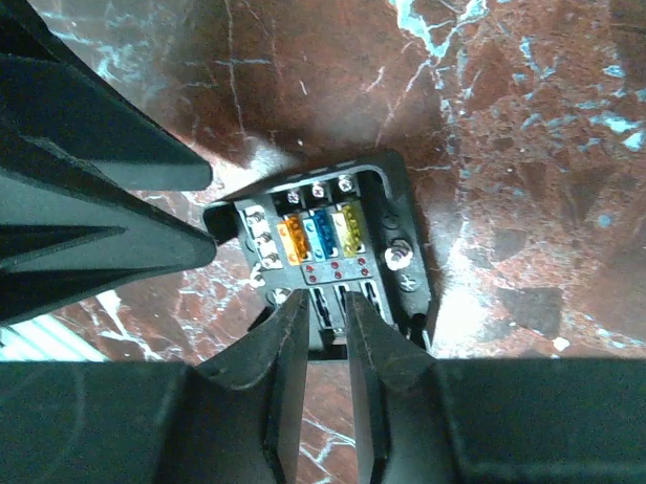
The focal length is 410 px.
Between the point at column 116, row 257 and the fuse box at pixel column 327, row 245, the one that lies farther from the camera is the fuse box at pixel column 327, row 245.
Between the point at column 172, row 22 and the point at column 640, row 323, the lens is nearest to the point at column 640, row 323.
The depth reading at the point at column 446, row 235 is 18cm.
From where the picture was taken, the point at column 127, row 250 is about 14cm away.
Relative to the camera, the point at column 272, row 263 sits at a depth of 18cm.
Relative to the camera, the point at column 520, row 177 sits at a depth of 16cm.
